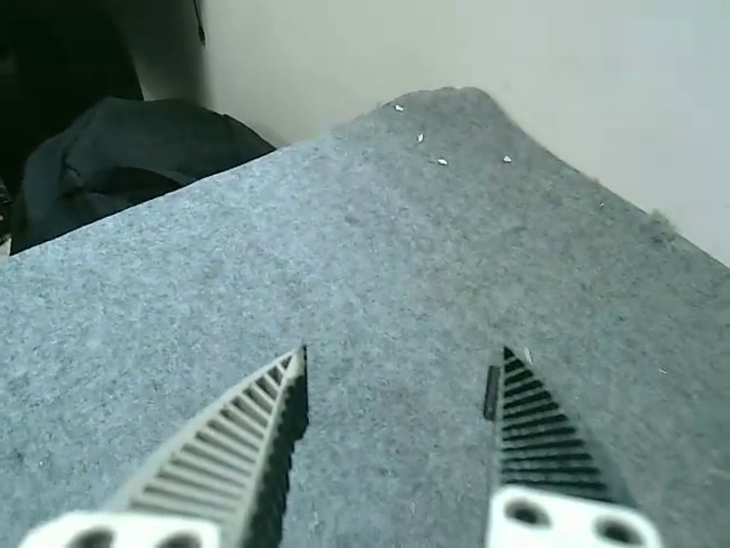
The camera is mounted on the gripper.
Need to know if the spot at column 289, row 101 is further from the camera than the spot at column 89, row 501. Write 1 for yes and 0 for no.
1
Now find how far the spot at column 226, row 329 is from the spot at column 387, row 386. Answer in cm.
My estimate is 12 cm.
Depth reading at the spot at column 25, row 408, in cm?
Looks like 32 cm.
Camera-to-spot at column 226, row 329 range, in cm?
I'd estimate 37 cm.
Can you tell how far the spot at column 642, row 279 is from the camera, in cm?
About 43 cm from the camera.
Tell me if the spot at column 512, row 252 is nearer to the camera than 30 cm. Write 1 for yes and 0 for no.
0
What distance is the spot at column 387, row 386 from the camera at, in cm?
It's 35 cm away.
